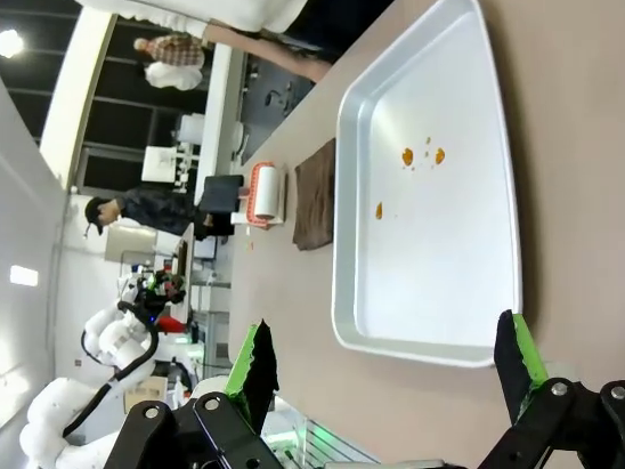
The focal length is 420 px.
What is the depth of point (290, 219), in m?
0.80
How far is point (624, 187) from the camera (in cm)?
21.1
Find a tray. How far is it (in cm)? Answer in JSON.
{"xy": [428, 274], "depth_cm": 40.0}
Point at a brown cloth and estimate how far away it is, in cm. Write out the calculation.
Pixel: (316, 171)
Opposite edges: (312, 249), (316, 152)
Size in pixels = sqrt((316 - 312)^2 + (249 - 152)^2) = 97 px
True size: about 16.4 cm
Depth = focal length * true size / size in pixels = 420 * 16.4 / 97 = 71.0 cm
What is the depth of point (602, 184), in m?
0.23
